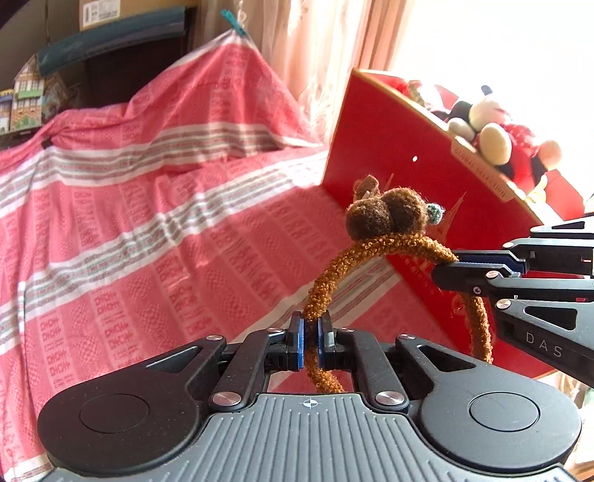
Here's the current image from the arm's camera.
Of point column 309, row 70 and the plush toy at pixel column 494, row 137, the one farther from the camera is point column 309, row 70.
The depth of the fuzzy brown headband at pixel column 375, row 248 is 15.5 centimetres.
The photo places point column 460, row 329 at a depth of 35.5 centimetres.
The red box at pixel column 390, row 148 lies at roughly 35.9 centimetres from the camera.
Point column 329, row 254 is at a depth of 43.1 centimetres.
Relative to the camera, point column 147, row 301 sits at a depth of 32.9 centimetres.
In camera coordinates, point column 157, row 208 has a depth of 42.6 centimetres.
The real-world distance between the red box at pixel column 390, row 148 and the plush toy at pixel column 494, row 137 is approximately 15.9 centimetres.
